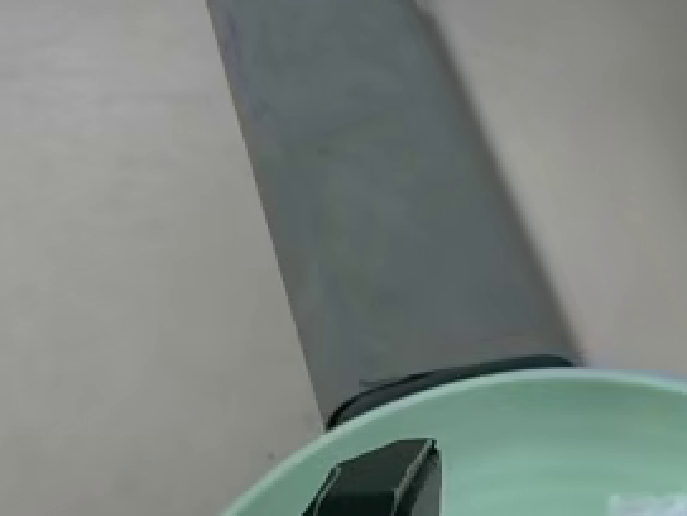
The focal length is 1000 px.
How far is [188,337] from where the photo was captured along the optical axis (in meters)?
0.224

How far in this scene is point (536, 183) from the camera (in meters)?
0.255

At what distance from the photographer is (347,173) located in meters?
0.223

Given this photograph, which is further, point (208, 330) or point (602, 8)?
point (602, 8)

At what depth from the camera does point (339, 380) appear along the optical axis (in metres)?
0.194

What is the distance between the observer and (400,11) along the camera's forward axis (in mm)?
255

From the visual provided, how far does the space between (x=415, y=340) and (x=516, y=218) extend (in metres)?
0.065

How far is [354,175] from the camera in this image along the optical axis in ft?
0.731

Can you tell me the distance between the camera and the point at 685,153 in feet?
0.859

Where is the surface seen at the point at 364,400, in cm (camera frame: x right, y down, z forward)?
(0.4, 2.8, 19.1)

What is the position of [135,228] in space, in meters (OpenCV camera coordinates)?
(-0.048, -0.006, 0.241)

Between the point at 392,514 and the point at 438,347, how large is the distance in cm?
12.2

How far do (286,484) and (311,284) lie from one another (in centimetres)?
4.8

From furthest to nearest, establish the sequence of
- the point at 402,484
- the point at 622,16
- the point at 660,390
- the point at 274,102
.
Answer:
1. the point at 622,16
2. the point at 274,102
3. the point at 660,390
4. the point at 402,484

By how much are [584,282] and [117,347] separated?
0.109 m

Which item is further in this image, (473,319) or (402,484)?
(473,319)

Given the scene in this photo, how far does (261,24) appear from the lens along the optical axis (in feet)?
0.818

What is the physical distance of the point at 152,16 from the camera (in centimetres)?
28.3

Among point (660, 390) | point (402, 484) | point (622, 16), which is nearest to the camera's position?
point (402, 484)

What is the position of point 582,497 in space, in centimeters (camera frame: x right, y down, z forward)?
(4.9, 4.9, 19.5)

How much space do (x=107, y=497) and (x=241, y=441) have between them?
29 millimetres

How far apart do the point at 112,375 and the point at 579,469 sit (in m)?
0.100

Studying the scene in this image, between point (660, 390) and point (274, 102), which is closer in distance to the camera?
point (660, 390)
